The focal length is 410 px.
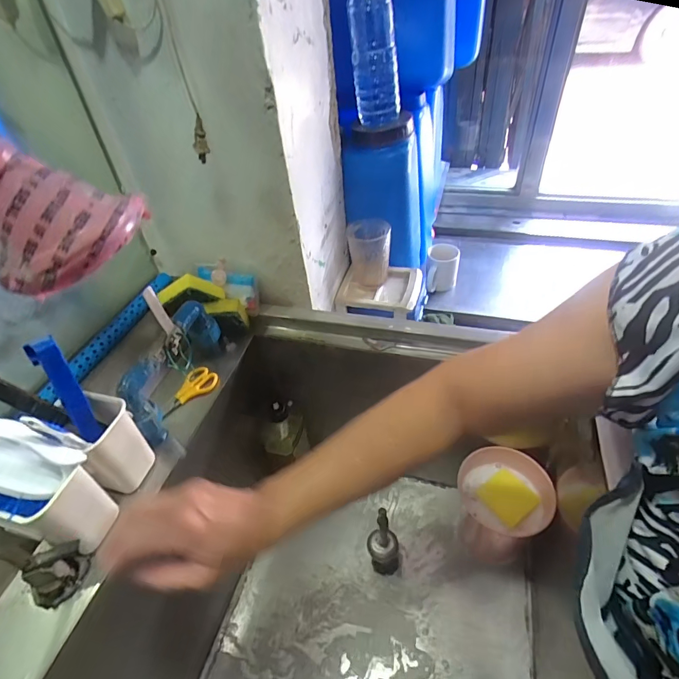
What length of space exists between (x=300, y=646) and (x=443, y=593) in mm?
270

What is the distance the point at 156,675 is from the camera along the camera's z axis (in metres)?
0.692

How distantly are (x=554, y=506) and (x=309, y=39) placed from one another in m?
0.810

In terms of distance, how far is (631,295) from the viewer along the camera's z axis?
0.235 m

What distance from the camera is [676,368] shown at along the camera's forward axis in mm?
212

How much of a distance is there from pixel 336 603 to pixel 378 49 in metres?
1.019

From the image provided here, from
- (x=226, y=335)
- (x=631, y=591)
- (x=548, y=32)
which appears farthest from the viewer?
(x=548, y=32)

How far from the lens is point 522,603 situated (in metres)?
0.737

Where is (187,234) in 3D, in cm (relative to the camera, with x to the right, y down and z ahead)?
(-24.9, -17.2, 66.1)

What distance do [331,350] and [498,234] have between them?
96.7 cm

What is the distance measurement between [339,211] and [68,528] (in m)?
0.675

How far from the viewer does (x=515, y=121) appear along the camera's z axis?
176.8 centimetres

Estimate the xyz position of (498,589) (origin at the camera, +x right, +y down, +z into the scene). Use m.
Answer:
(0.289, 0.455, 0.759)

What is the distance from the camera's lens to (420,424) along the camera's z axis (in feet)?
1.211

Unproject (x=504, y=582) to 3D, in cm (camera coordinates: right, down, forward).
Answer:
(30.4, 44.6, 76.5)

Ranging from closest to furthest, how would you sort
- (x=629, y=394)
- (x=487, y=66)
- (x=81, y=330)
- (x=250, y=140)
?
(x=629, y=394) < (x=250, y=140) < (x=81, y=330) < (x=487, y=66)

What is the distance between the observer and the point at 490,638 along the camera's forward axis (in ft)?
2.324

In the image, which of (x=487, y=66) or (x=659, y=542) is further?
(x=487, y=66)

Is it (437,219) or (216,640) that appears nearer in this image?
(216,640)

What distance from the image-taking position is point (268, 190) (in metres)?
0.567

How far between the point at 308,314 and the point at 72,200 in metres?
0.533

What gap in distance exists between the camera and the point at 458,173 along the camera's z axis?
1.808m

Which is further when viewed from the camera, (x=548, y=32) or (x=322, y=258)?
(x=548, y=32)
